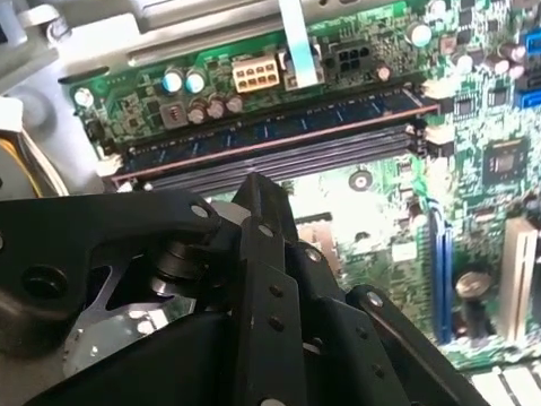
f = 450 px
How far away from the viewer does the green motherboard at pixel (485, 111) sit (centimeters)? Return JSON.
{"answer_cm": 21.6}

In this picture, how far from the camera is the ram at pixel (338, 118) (centimeters)? Return JSON.
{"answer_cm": 18.6}

What's the z-distance of the surface at (25, 131) from the camera (centimeters)? Return JSON.
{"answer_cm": 21.5}

From the camera, how far is the surface at (177, 137) (centimeters)? Return JSON.
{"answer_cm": 20.5}

How far back from the surface at (54, 344) is the surface at (450, 111) along the optical axis (centimeters)? Return JSON.
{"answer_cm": 12.8}

The surface at (66, 46) is how far from the camera (centimeters)? Return JSON.
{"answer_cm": 19.3}

